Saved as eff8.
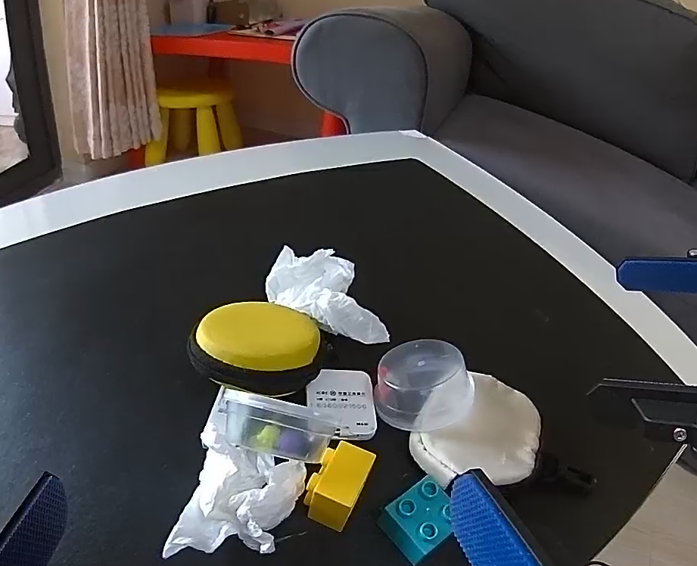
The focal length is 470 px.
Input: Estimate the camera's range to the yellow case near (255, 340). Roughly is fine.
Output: 243 mm
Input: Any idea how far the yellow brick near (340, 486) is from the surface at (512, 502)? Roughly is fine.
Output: 109 mm
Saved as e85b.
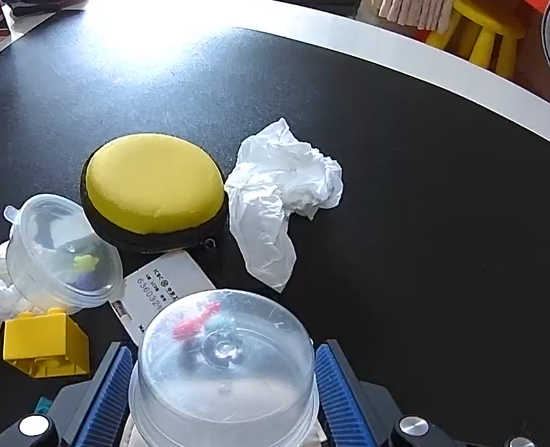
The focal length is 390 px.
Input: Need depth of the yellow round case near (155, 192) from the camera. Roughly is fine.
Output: 178 mm
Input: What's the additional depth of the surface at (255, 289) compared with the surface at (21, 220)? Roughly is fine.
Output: 53 mm
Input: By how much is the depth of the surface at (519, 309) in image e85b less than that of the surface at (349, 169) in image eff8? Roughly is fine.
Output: 328 mm
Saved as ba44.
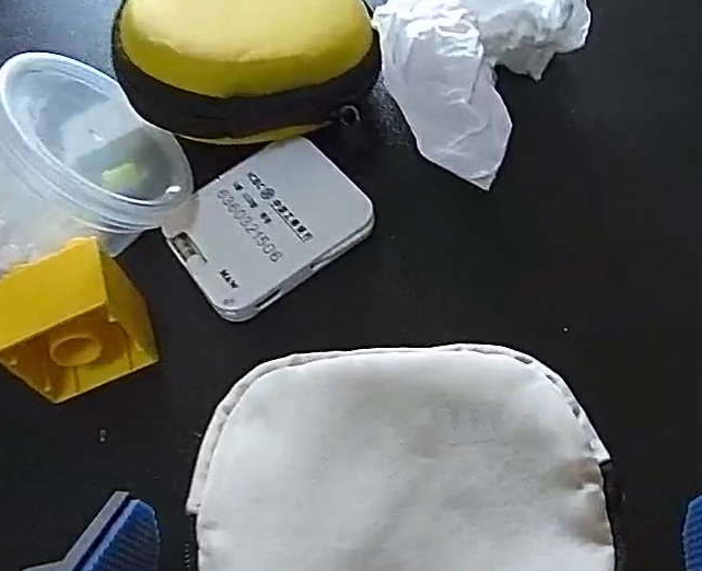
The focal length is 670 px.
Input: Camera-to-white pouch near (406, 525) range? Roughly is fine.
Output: 119 mm
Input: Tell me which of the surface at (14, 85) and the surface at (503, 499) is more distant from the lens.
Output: The surface at (14, 85)
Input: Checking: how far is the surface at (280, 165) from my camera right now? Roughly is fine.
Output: 177 mm
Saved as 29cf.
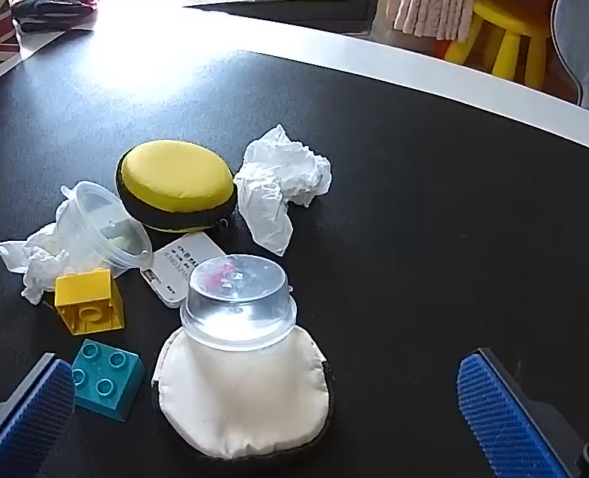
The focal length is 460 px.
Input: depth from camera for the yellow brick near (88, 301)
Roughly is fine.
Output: 215 mm
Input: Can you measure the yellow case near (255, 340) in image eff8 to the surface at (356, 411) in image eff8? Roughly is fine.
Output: 69 mm
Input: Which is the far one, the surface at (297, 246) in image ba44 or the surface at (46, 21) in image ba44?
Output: The surface at (46, 21) in image ba44
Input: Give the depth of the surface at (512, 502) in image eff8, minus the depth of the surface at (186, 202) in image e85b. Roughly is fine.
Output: 49 mm
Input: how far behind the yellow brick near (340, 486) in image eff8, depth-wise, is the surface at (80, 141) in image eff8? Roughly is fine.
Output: 1008 mm
